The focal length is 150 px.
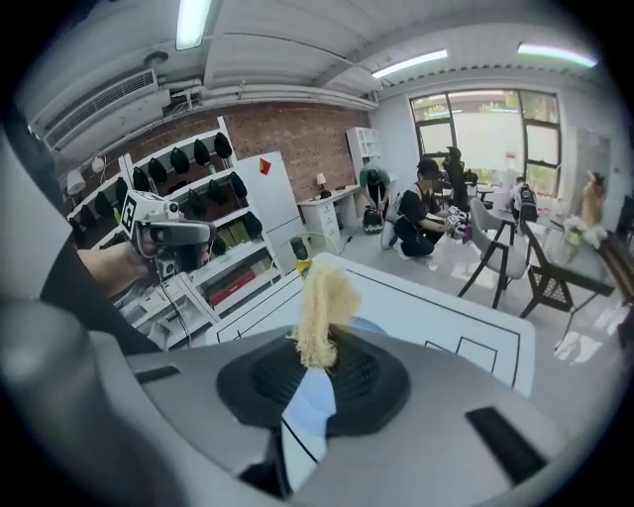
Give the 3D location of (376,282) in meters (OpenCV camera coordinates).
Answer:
(0.194, 0.100, 0.454)

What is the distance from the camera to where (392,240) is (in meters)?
1.80

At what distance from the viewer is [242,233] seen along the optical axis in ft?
5.69

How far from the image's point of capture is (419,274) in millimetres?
1390

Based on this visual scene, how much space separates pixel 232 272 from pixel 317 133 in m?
2.89

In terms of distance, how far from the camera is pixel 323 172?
8.994 feet

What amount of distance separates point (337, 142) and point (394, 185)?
2028mm

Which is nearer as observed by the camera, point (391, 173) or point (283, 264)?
point (283, 264)

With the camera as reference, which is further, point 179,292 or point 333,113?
point 333,113

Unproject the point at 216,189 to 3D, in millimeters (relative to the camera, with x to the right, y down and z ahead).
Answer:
(-934, -582, 1197)

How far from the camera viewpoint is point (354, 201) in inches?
103.21

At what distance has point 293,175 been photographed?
2.40 m

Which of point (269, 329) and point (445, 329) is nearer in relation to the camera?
point (445, 329)

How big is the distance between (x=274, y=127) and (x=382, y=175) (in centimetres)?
186.5

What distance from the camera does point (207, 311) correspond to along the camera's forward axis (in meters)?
1.46

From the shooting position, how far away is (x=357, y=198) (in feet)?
8.70

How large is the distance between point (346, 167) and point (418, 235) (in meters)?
2.40

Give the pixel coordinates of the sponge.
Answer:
(323, 297)
